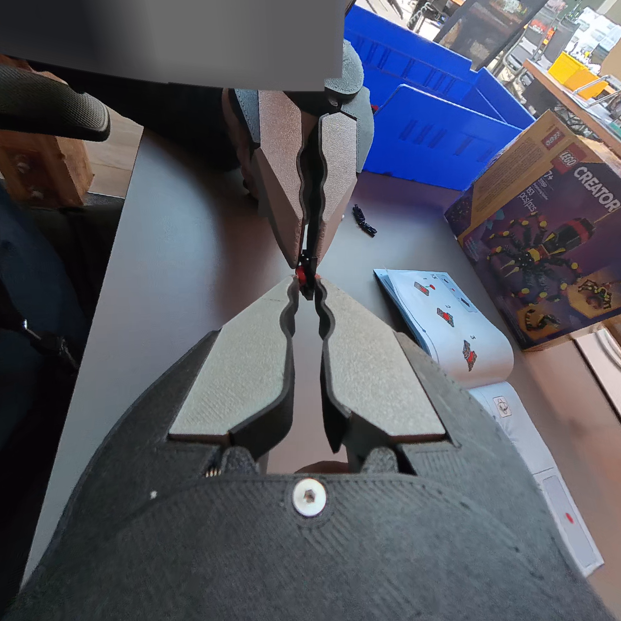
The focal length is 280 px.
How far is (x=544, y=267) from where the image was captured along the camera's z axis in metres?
0.279

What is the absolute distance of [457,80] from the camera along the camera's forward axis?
474mm

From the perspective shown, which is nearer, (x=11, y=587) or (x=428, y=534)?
(x=428, y=534)

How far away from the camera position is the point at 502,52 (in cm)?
439.3

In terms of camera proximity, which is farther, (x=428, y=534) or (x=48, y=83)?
(x=48, y=83)

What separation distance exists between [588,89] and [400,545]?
2526 millimetres

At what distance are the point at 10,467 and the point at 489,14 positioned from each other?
1866 millimetres

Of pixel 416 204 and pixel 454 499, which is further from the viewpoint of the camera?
pixel 416 204

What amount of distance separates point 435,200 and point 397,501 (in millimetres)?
431

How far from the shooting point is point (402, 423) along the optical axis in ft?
0.222

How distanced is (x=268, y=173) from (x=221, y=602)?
0.154 m

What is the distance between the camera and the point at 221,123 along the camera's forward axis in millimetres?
250

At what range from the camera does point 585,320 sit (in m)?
0.252

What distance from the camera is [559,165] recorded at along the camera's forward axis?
26.6cm

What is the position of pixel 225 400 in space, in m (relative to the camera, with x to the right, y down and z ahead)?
(-0.022, 0.023, 0.072)

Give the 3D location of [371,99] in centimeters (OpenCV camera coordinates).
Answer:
(10.2, -35.7, 46.6)

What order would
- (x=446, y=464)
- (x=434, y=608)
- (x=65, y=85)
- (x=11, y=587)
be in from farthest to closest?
(x=65, y=85)
(x=11, y=587)
(x=446, y=464)
(x=434, y=608)

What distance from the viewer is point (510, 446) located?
0.063m

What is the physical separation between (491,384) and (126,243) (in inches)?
12.83

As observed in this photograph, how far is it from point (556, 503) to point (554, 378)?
0.422 ft

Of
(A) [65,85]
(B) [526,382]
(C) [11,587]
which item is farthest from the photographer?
(A) [65,85]

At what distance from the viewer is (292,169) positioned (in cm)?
14.9

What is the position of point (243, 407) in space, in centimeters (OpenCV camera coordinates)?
(-1.7, 2.4, 7.1)
